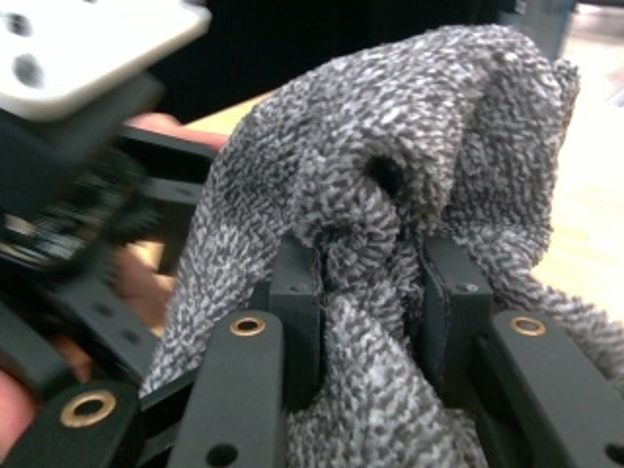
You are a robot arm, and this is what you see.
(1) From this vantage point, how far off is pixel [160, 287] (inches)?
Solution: 6.3
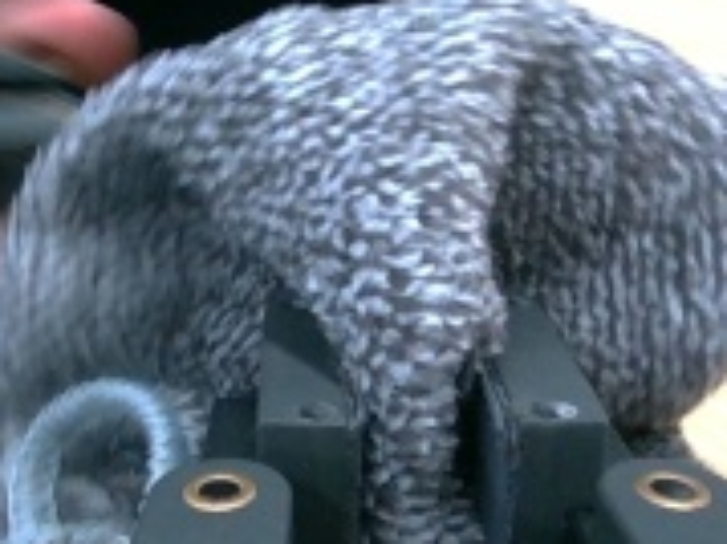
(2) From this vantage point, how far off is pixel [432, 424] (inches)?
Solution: 3.2
